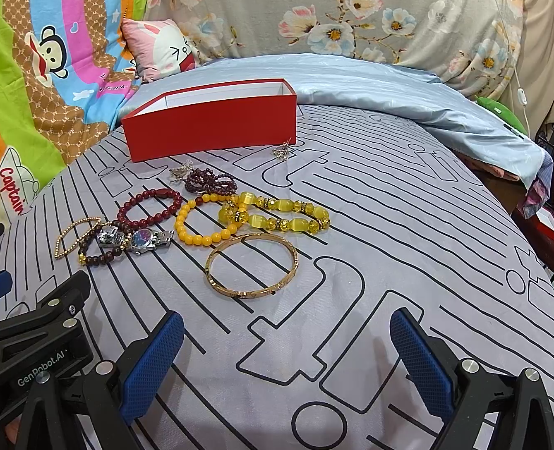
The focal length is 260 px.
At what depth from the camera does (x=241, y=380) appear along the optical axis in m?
0.110

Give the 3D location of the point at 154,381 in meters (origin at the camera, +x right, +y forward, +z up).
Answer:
(-0.046, 0.074, -0.057)

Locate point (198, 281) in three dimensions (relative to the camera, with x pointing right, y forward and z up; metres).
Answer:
(-0.051, 0.159, -0.036)

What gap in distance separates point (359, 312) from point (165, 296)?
0.121 metres

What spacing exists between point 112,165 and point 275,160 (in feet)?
0.796

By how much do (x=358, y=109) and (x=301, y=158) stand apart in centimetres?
28.2

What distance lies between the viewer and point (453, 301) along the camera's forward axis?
134 mm

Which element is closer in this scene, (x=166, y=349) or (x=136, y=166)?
(x=166, y=349)

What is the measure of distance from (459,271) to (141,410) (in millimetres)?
204

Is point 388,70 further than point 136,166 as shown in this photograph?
Yes

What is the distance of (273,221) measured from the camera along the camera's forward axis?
0.192 m

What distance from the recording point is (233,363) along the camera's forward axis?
0.117 meters

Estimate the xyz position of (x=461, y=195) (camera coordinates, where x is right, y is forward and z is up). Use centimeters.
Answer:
(20.1, 22.7, 3.7)

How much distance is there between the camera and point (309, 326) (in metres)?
0.133

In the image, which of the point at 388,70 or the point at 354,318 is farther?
the point at 388,70

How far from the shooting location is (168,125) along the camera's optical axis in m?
0.289

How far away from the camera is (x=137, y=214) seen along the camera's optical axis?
22.0 centimetres

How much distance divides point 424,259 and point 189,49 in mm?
1313

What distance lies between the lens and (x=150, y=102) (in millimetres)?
352

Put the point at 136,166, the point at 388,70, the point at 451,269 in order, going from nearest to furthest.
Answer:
the point at 451,269 → the point at 136,166 → the point at 388,70

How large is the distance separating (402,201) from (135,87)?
2.849ft

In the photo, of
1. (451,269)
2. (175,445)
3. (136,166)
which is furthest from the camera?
(136,166)

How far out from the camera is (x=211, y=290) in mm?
154
